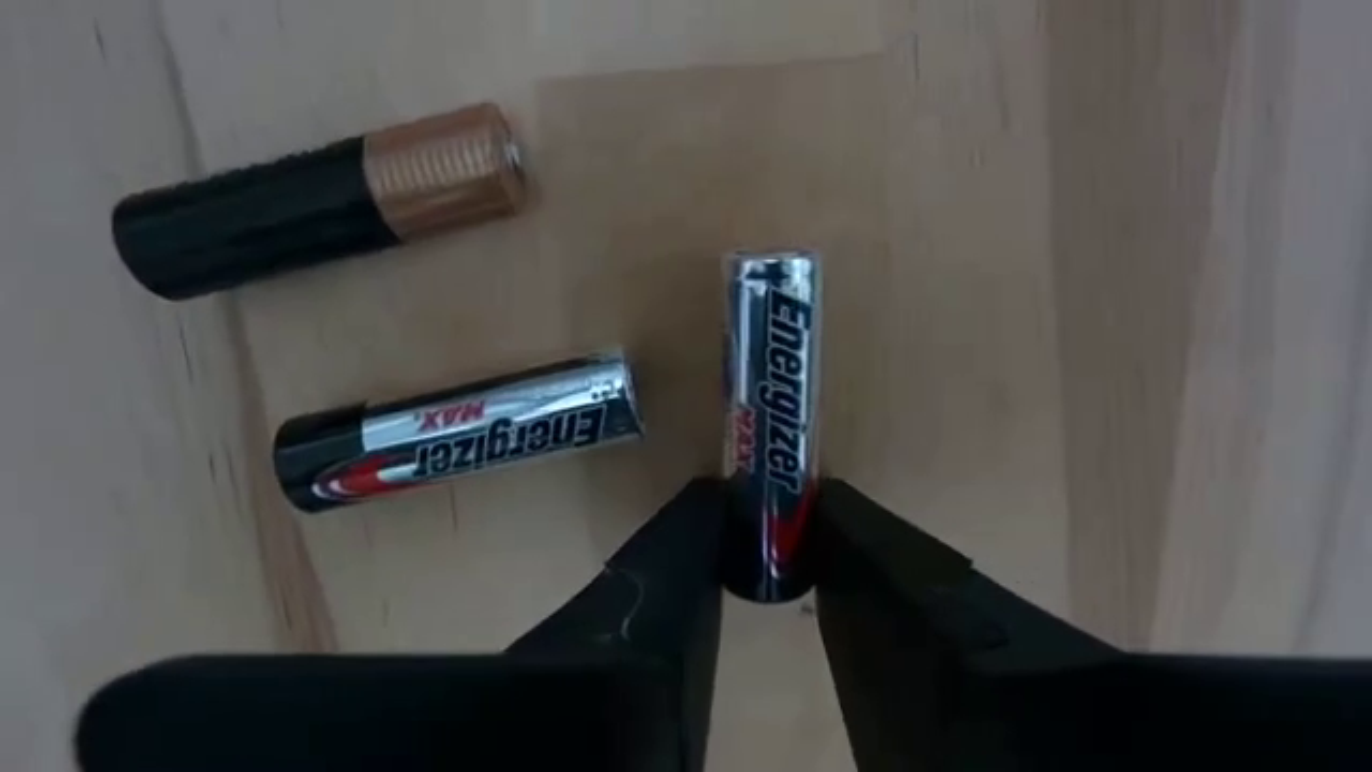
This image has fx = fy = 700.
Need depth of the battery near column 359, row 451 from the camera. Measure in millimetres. ~91 mm
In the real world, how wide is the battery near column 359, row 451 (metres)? ~0.011 m
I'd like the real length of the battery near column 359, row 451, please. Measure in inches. ~1.9 in
